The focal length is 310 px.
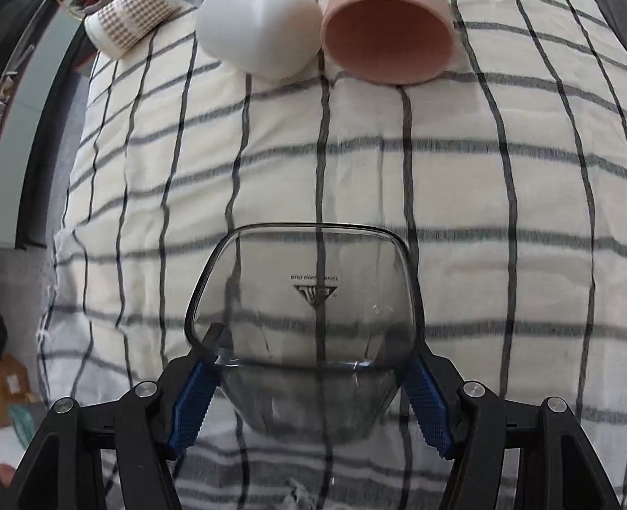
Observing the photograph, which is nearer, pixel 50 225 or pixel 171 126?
pixel 171 126

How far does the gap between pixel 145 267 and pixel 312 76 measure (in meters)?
0.184

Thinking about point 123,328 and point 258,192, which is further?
point 123,328

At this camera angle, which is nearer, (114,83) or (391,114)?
(391,114)

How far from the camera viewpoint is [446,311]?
0.500 ft

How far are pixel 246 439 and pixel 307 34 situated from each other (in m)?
0.263

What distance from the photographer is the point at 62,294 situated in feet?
0.759

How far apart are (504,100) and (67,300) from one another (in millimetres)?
404

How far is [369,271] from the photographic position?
15.6 centimetres

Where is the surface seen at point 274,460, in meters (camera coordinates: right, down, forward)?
(-0.026, 0.142, 0.177)

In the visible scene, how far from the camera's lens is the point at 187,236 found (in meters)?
0.200

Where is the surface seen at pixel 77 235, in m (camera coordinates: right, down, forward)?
(-0.227, -0.018, 0.232)

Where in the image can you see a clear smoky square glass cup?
(305, 306)

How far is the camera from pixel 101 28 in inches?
7.42

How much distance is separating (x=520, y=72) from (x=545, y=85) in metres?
0.020

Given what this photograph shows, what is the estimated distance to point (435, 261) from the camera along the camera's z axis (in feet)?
0.511

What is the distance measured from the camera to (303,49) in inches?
6.20

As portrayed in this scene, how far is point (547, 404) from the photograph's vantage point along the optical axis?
0.062m
